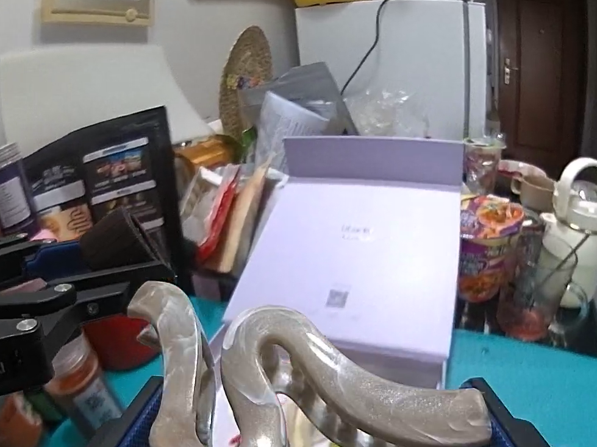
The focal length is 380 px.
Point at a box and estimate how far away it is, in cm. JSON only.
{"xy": [357, 244], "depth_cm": 39.3}
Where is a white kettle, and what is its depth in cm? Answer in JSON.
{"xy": [581, 206], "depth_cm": 36.7}
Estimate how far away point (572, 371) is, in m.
0.320
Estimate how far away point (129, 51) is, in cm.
52.0
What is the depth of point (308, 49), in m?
0.893
